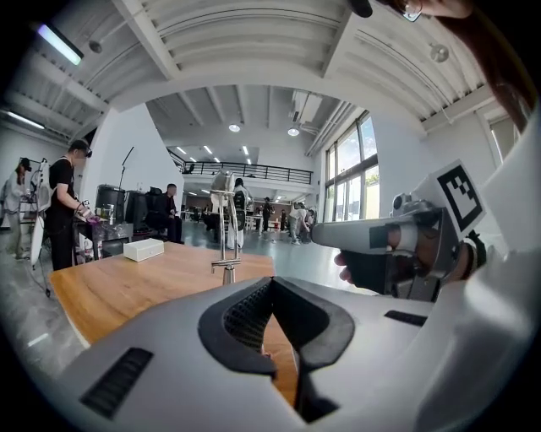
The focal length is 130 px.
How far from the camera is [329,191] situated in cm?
572.2

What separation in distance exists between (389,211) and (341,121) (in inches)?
154.84

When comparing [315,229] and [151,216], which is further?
[151,216]

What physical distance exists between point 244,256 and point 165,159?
15.216ft

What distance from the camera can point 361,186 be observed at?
3476 mm

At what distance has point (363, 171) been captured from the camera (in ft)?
10.968

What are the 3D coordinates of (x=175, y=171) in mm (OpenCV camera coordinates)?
(-3603, -1687, 4044)

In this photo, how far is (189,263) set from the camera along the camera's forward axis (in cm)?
69.5

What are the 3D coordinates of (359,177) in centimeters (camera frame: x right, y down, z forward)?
(294.9, -127.6, 363.1)

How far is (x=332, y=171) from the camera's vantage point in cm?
544.0

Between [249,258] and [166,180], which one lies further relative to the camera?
[166,180]

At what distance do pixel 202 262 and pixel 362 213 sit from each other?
4208 millimetres

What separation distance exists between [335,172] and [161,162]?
21.735 ft

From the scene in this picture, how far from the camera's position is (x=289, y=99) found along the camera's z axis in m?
4.309

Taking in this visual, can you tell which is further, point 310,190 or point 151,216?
point 310,190

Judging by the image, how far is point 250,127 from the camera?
6.303 m

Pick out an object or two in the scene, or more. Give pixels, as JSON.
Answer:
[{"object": "white box", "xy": [144, 248]}]

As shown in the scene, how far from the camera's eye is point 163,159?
128.57 inches
